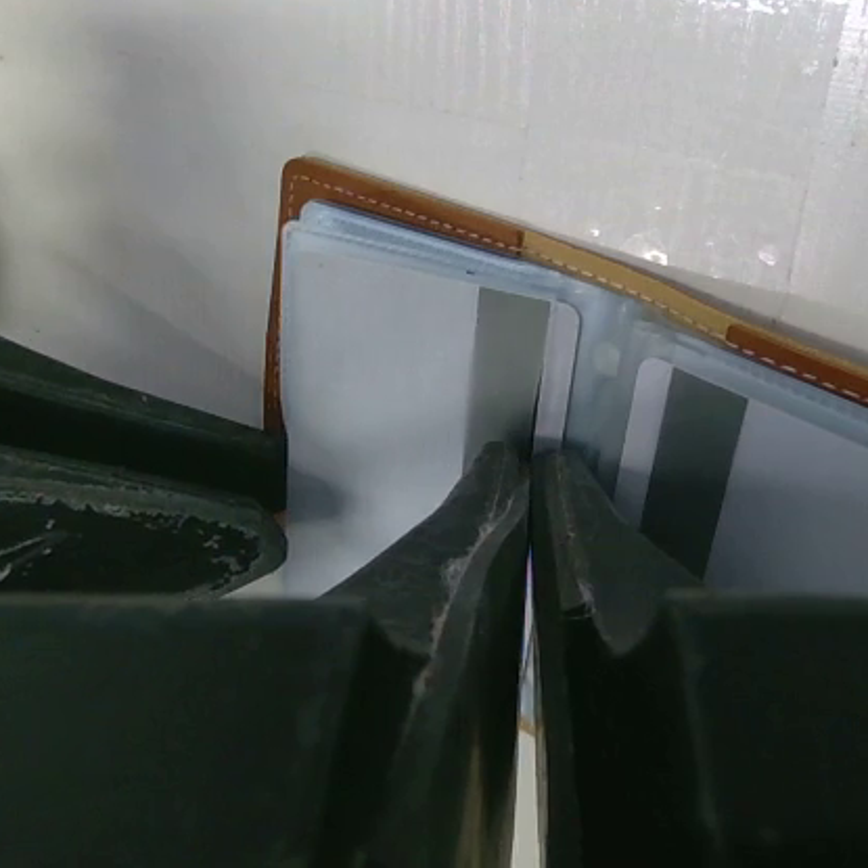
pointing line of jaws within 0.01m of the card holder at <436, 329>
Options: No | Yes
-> No
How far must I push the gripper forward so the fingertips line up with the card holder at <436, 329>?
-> 2.1cm
